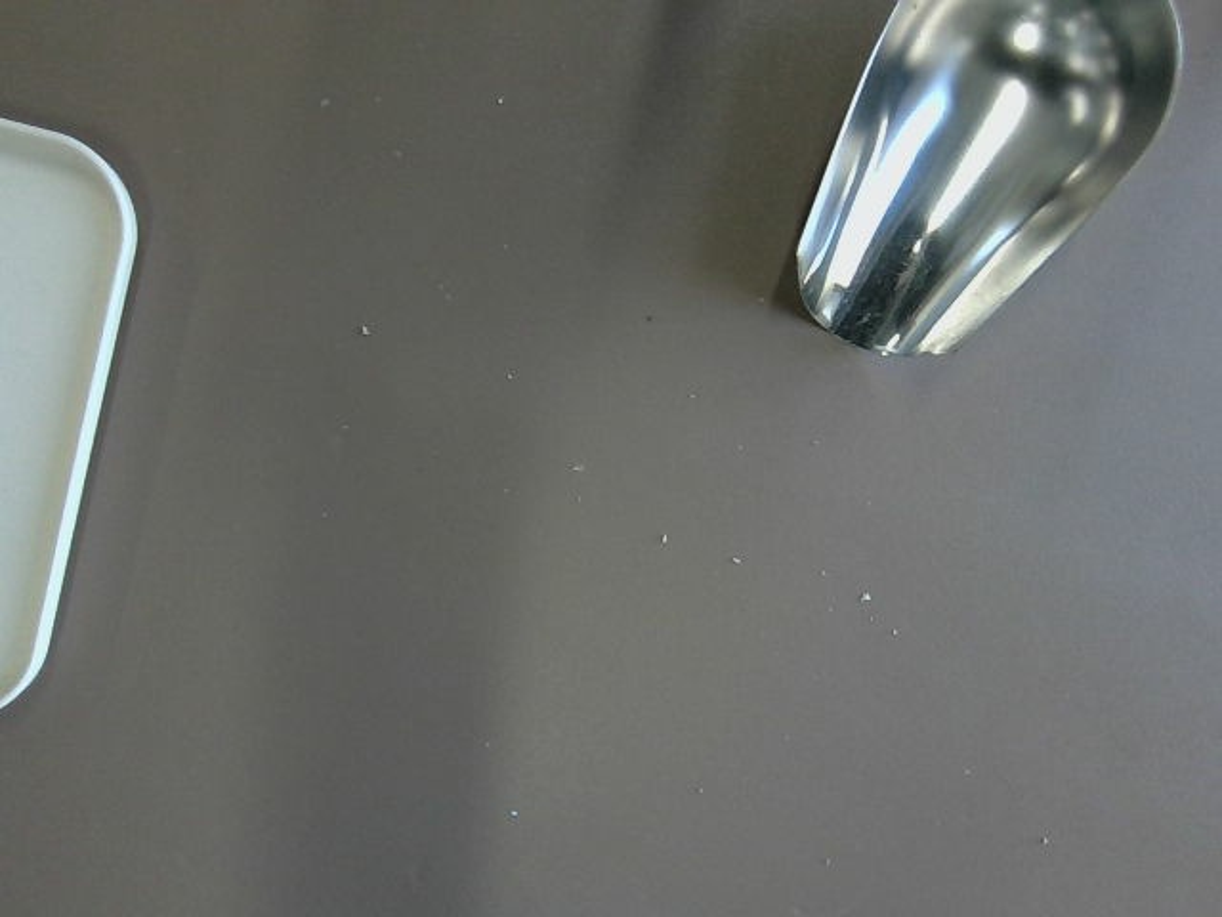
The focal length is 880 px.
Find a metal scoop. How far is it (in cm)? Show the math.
Location: (984, 163)
Endpoints: (850, 102), (1095, 208)
Size in the image = √((1095 - 850)² + (208 - 102)²) = 267 px
True size ≈ 9.1 cm
Distance from the camera = focal length × true size / size in the image = 880 × 9.1 / 267 = 30.0 cm
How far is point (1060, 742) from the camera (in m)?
0.34
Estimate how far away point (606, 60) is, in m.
0.33
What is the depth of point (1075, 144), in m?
0.30
